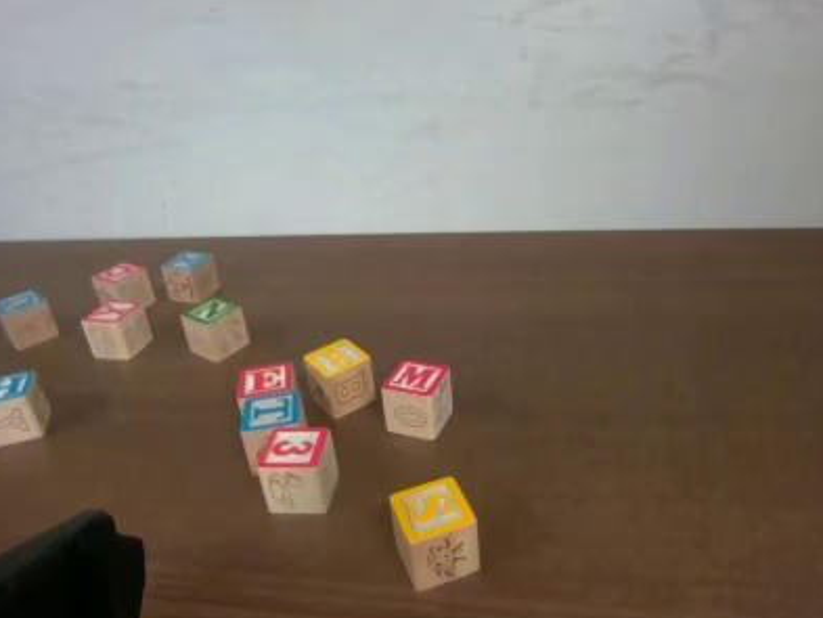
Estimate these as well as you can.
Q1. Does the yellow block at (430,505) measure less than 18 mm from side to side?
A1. no

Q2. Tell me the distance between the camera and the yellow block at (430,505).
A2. about 296 mm

